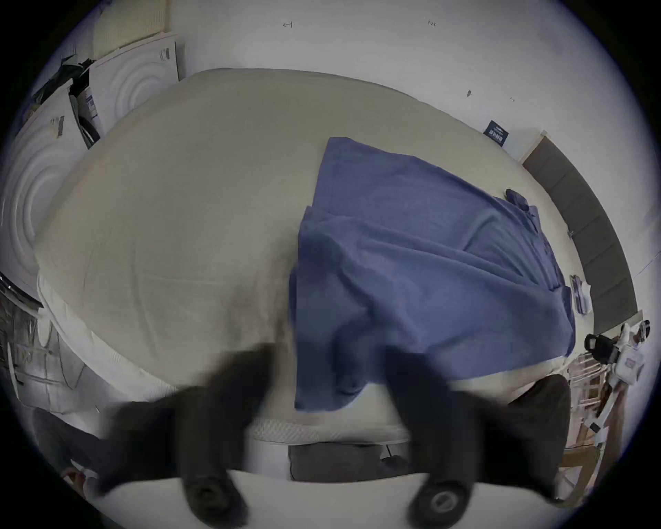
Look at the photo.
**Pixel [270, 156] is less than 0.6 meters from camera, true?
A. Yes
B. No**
A

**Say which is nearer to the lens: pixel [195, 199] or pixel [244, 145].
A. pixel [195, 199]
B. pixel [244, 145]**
A

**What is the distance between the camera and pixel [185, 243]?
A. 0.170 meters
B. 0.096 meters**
A

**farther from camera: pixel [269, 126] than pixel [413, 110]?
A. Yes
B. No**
B

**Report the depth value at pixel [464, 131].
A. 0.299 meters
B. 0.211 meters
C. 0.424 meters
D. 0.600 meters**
D

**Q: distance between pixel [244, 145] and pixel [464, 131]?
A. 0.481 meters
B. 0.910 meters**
B

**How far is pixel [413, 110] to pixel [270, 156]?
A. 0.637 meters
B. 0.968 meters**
A

